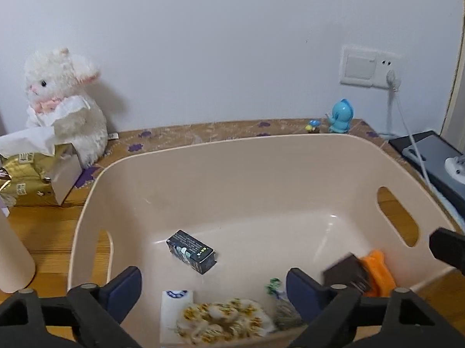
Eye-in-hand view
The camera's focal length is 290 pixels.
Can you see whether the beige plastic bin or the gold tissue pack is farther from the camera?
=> The gold tissue pack
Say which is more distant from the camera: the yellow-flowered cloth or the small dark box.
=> The small dark box
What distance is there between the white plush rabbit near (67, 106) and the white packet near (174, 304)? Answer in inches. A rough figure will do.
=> 15 inches
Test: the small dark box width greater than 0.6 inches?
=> Yes
